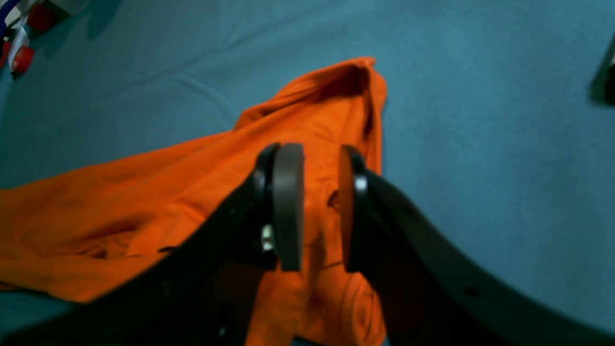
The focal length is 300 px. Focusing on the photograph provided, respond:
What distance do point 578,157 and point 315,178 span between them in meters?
0.131

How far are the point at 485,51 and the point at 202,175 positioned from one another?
19.5 centimetres

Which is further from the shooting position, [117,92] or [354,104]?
[117,92]

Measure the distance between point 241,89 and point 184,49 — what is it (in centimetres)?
9.5

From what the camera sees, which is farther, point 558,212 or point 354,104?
point 354,104

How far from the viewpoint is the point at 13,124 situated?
0.456 metres

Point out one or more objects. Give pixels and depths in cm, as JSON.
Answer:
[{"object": "creased t-shirt", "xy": [133, 212], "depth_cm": 22.3}]

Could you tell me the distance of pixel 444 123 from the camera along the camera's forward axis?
16.9 centimetres

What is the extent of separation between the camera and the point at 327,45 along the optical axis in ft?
0.719

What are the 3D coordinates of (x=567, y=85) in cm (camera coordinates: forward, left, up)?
(14.6, -13.4, 4.5)

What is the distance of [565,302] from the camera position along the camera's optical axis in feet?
0.411

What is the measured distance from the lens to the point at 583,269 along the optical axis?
12.6cm

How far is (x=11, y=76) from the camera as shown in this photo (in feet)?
1.673

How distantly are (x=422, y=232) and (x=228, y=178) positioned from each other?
150 millimetres

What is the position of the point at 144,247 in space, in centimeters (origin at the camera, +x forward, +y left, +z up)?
(21.0, 11.4, -5.3)

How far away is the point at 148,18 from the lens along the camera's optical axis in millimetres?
338

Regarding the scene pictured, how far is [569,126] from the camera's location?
0.465 ft

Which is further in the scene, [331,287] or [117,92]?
[117,92]
